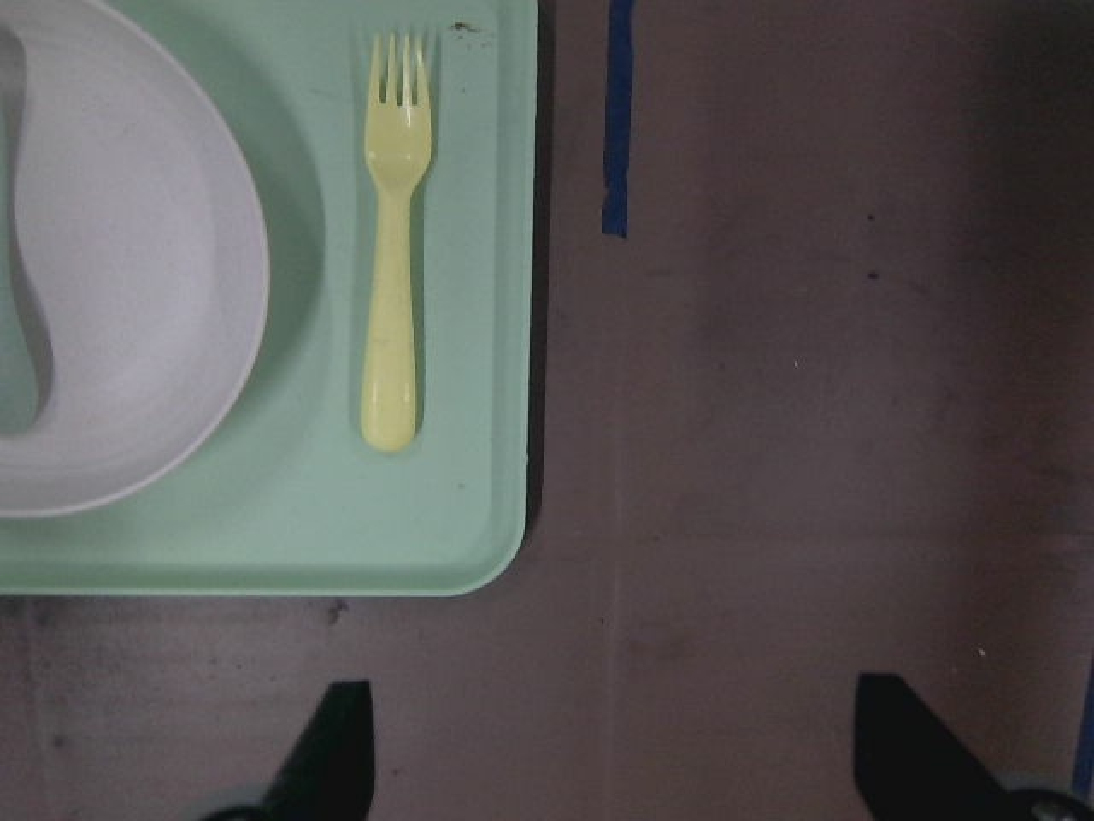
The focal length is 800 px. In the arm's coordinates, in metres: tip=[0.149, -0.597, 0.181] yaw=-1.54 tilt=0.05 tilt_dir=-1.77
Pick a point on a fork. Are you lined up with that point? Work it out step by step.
Fork: at (397, 112)
Going straight down, the gripper lands at: (558, 494)
Error right in the image ≈ -0.060 m
Error up in the image ≈ 0.154 m
Image right, in the arm's axes = (cos(yaw), sin(yaw)) = (cos(-1.54), sin(-1.54)) = (0.031, -1.000)
Image up, in the arm's axes = (-sin(yaw), cos(yaw)) = (1.000, 0.031)
Move = error right × image right + error up × image up = -0.060 × (0.031, -1.000) + 0.154 × (1.000, 0.031) = (0.152, 0.065) m
New position = tip + move = (0.149, -0.597) + (0.152, 0.065) = (0.301, -0.532) m
Length of the move = √(0.152² + 0.065²) = 0.165 m
Lined up (within 0.02 m)? 0.165 ≥ 0.02, so no
